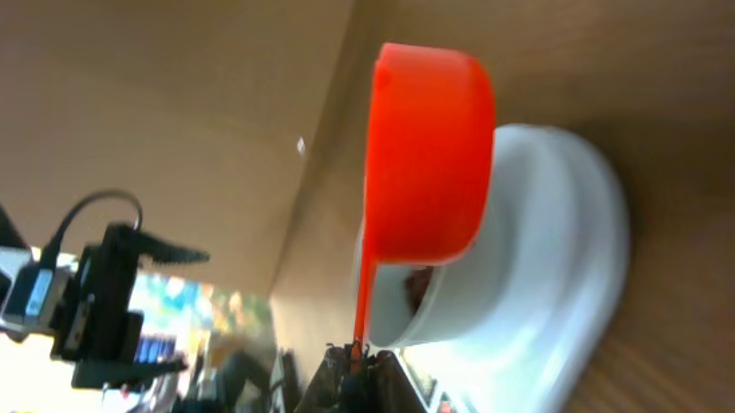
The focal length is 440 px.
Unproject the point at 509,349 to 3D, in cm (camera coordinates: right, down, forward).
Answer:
(7.2, 7.3, 21.8)

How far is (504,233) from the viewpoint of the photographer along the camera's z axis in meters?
0.228

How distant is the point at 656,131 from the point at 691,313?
8.9cm

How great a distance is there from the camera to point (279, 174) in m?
1.049

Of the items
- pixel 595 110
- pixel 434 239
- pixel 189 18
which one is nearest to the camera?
pixel 434 239

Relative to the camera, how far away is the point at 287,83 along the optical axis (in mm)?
999

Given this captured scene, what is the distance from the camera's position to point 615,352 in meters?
0.204

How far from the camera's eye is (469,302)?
0.219 meters

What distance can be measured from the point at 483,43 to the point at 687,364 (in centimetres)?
30.7

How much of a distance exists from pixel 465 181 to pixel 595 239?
13.2 centimetres

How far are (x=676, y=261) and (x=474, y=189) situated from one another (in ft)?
0.476

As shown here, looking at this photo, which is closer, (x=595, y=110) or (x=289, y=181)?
(x=595, y=110)

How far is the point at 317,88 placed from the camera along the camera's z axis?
1.017 m

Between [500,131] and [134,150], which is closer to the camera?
[500,131]

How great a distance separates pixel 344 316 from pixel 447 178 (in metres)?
0.487

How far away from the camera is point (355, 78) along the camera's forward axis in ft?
2.647

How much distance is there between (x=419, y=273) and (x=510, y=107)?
0.147m

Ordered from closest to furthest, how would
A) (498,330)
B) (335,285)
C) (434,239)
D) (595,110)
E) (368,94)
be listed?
(434,239) < (498,330) < (595,110) < (335,285) < (368,94)

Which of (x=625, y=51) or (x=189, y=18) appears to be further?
(x=189, y=18)

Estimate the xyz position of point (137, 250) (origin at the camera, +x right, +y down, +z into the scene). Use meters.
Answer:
(-0.207, 0.040, 0.388)

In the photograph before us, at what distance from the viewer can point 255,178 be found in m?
1.039

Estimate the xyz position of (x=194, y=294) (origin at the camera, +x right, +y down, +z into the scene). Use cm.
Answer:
(-107.3, 55.0, 268.9)

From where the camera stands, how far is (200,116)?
975mm
